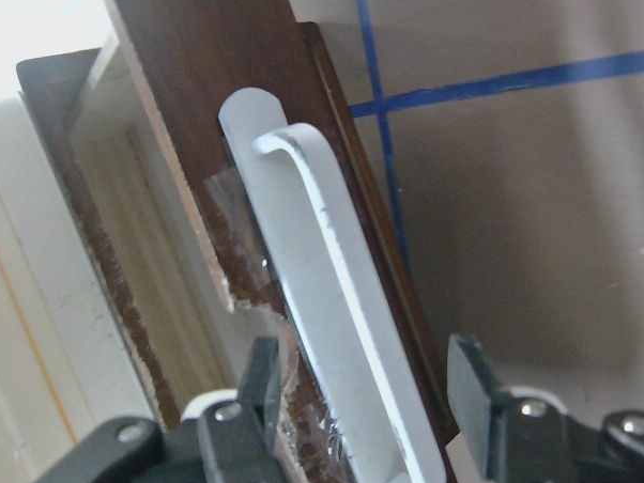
Prompt: Work out whether the surface at column 548, row 185 or the surface at column 294, row 171 is the more distant one. Answer in a sentence.
Response: When the surface at column 548, row 185 and the surface at column 294, row 171 are compared by camera distance, the farther is the surface at column 548, row 185.

Prompt: How far does the surface at column 335, row 177 lie from the point of view of this shot? Answer in a sentence.
Response: The distance from the camera to the surface at column 335, row 177 is 163 mm.

Prompt: What's the depth of the surface at column 546, row 178 in this frame? Answer in a sentence.
Response: The camera depth at the surface at column 546, row 178 is 281 mm.

Prompt: What's the distance from my viewpoint to the surface at column 153, row 315? Answer in a sentence.
Response: The distance between the lens and the surface at column 153, row 315 is 284 mm.

Prompt: Give me the depth of the surface at column 414, row 414. Answer in a sentence.
Response: Looking through the camera, the surface at column 414, row 414 is about 179 mm away.

